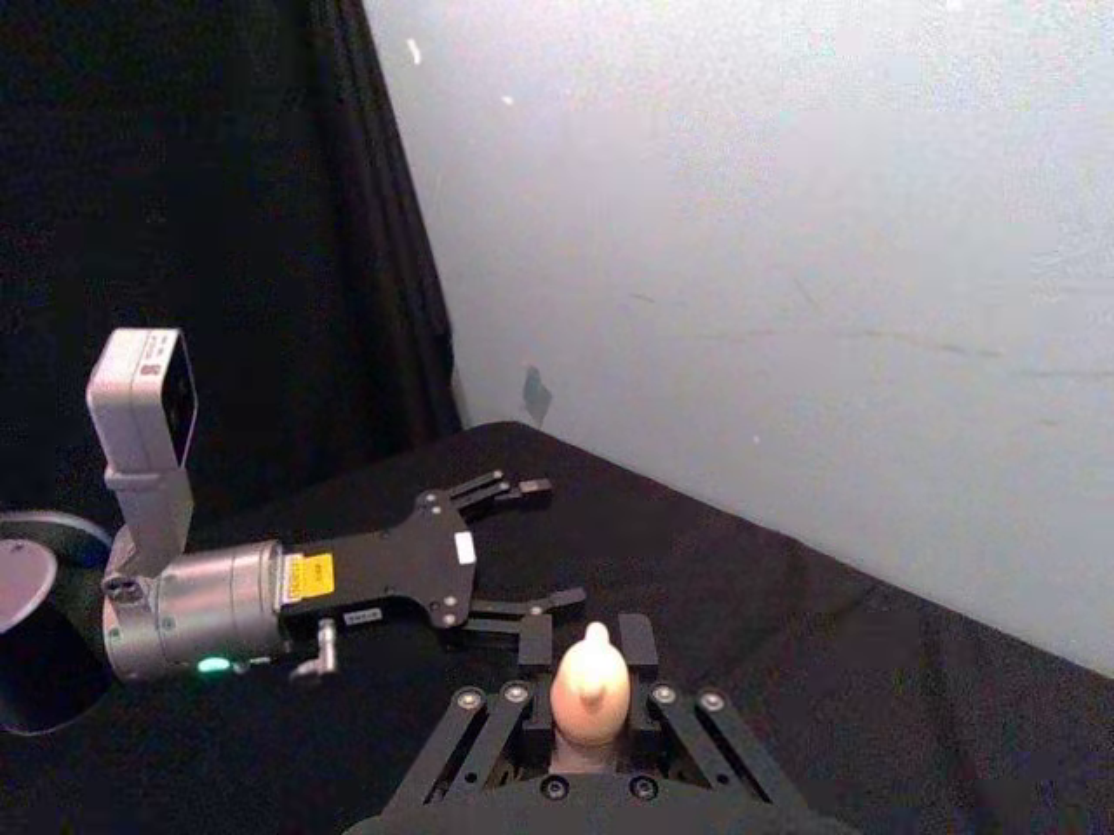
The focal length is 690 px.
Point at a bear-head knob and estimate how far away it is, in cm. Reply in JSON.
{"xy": [590, 675], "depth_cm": 12.9}
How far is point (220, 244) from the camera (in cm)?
83.5
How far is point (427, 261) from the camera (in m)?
0.93
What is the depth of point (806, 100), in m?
0.42
